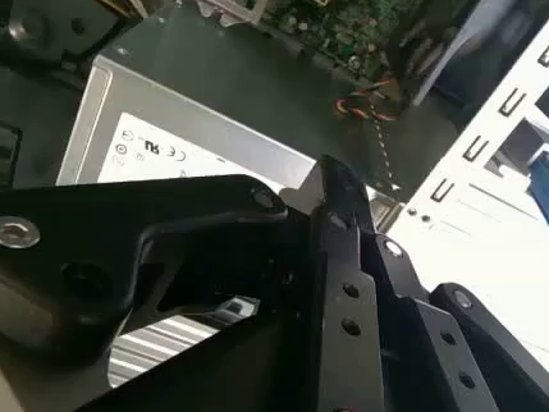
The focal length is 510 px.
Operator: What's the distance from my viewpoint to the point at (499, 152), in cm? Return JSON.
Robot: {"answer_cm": 27.3}
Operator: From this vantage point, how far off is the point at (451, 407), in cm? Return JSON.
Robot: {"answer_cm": 7.1}
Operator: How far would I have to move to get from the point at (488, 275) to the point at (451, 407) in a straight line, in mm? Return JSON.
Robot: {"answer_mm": 411}
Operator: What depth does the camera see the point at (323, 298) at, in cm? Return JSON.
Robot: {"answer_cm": 8.4}
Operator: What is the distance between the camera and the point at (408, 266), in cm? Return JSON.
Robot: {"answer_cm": 11.5}
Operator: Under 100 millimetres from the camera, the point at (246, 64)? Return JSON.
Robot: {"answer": false}
